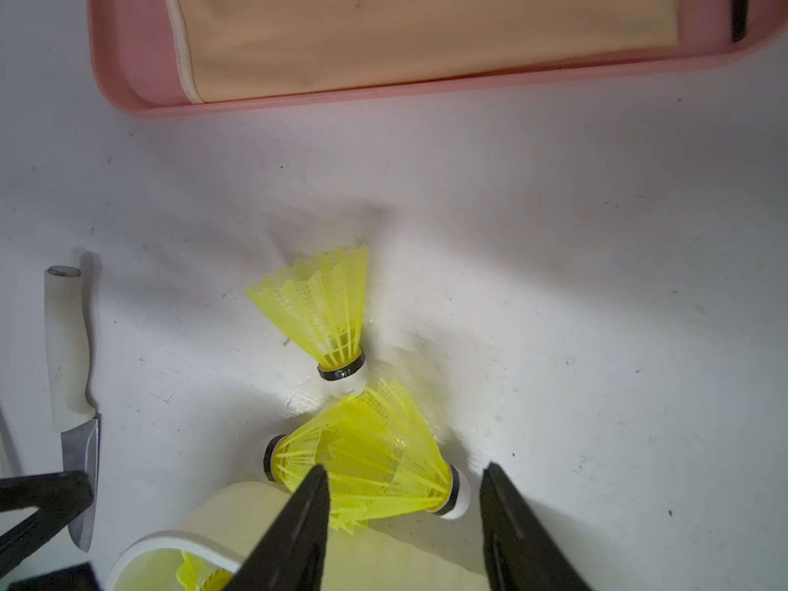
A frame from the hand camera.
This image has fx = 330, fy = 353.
<question>Give the lateral move that would center the gripper on the pink tray at <129, 25>. Report lengths in cm.</question>
<answer>Approximately 17.0 cm left.</answer>
<question>Would you say the shuttlecock at <310, 298> is less than 4 cm from the gripper's fingertips? Reply YES or NO.</question>
<answer>NO</answer>
<question>Still short of the pink tray at <129, 25> after the jaws advance 9 cm straight ahead? Reply YES or NO.</question>
<answer>YES</answer>
